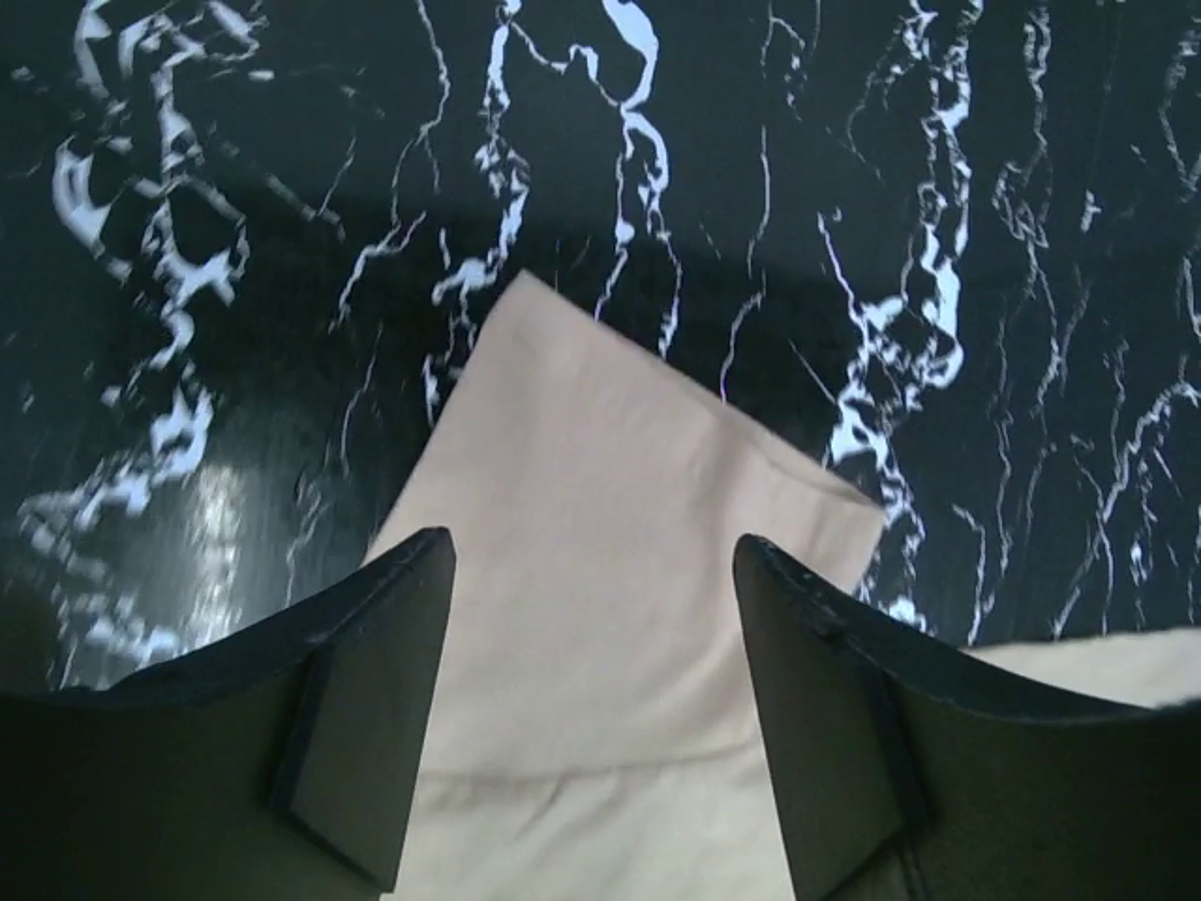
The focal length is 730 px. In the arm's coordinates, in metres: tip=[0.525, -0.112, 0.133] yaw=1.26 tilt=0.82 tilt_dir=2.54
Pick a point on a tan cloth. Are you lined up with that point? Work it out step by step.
Tan cloth: pixel (593, 768)
Spot straight below the gripper: (501, 484)
Error right in the picture ~ 0.036 m
Error up in the picture ~ -0.112 m
Picture right, in the arm's axes = (cos(yaw), sin(yaw)) = (cos(1.26), sin(1.26)) = (0.306, 0.952)
Picture up, in the arm's axes = (-sin(yaw), cos(yaw)) = (-0.952, 0.306)
Move = error right * picture right + error up * picture up = 0.036 * (0.306, 0.952) + (-0.112) * (-0.952, 0.306) = (0.118, 0.000) m
New position = tip + move = (0.525, -0.112) + (0.118, 0.000) = (0.643, -0.112) m
Length of the move = sqrt(0.118**2 + 0.000**2) = 0.118 m
Lined up (within 0.02 m)? 0.118 >= 0.02, so no
